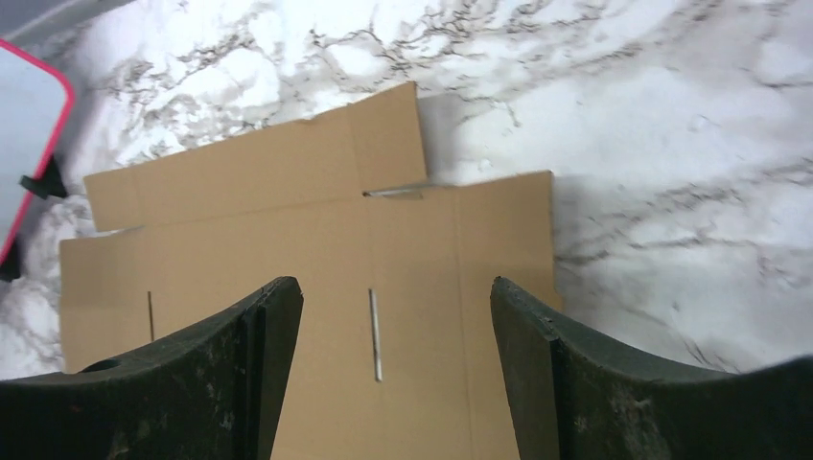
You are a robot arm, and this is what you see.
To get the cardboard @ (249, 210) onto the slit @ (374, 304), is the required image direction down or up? Down.
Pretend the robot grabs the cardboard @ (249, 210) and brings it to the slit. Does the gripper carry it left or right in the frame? Right.
